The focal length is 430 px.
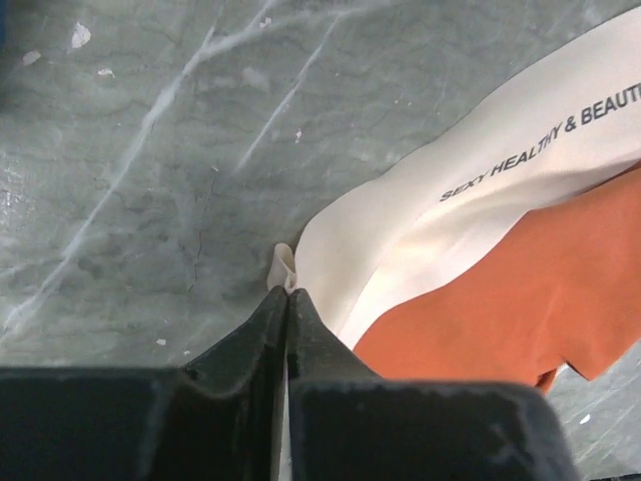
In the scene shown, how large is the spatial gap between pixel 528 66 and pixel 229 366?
16.2 centimetres

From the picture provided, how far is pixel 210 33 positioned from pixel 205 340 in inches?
4.22

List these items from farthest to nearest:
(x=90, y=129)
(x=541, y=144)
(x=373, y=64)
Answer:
(x=541, y=144) > (x=373, y=64) > (x=90, y=129)

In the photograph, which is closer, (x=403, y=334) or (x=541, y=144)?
(x=541, y=144)

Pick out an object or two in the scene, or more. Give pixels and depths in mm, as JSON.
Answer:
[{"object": "cream waistband", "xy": [445, 200], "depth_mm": 174}]

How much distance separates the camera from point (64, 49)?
11.0 centimetres

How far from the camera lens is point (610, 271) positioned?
0.223m

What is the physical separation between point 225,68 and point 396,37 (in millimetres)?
58

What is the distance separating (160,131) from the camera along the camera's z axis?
0.128 m

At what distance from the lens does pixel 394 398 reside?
0.108 ft

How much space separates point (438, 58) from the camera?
0.504 ft

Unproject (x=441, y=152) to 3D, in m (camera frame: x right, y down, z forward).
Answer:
(0.046, -0.034, 0.168)

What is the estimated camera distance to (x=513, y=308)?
0.220 m

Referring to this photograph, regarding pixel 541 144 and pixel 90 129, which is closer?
pixel 90 129

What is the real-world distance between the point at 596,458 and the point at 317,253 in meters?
0.364

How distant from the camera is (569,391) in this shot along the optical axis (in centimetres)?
30.0

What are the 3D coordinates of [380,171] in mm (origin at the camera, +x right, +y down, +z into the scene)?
(22, -26, 164)

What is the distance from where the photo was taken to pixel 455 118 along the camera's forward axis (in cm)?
16.7
